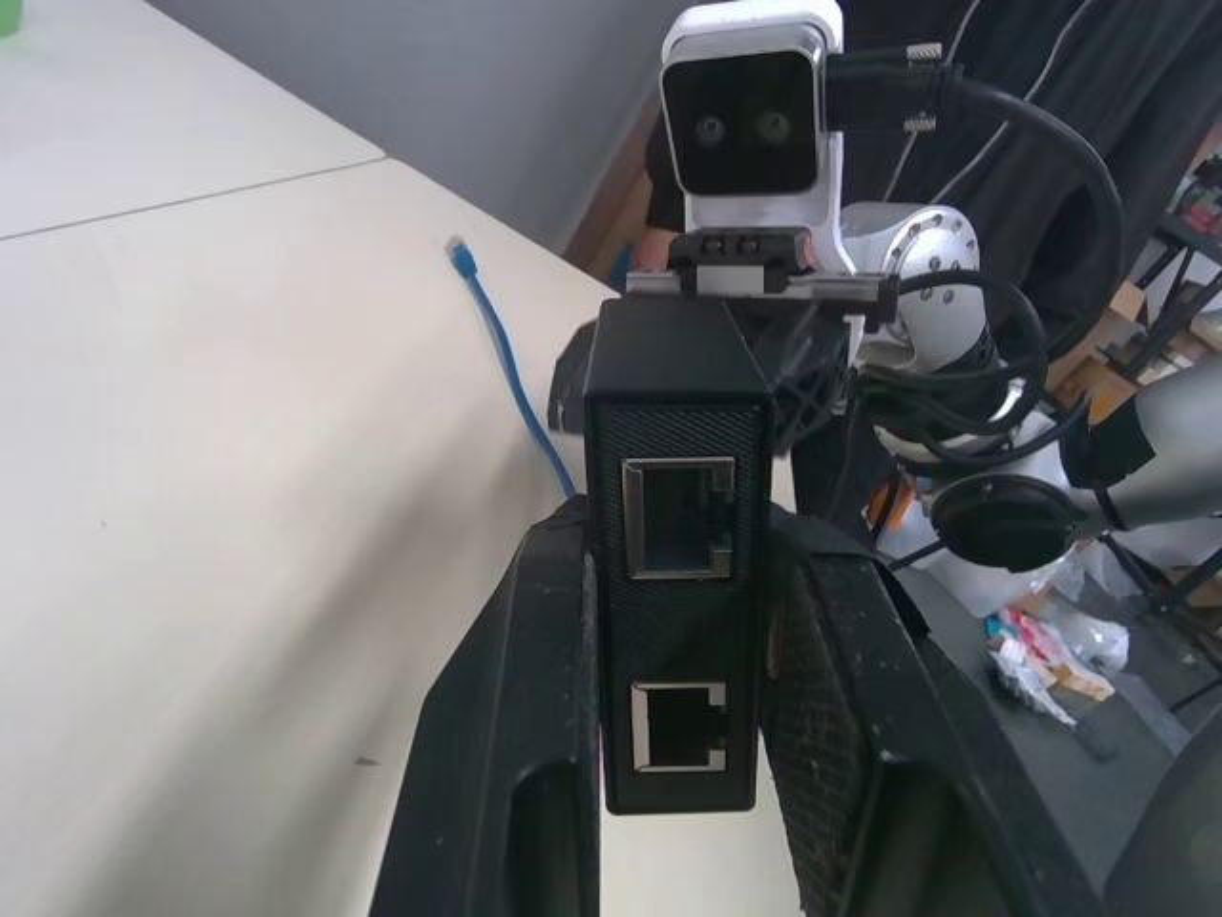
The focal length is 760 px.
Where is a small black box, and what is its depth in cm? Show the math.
Pixel: (676, 392)
Edges: (594, 554), (762, 554)
Size in pixels = 762 - 594 = 168 px
Actual size ≈ 1.9 cm
Depth = focal length · actual size / size in pixels = 760 · 1.9 / 168 = 8.6 cm
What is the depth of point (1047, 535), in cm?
35.6
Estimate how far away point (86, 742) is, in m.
0.187
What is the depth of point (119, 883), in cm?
17.0
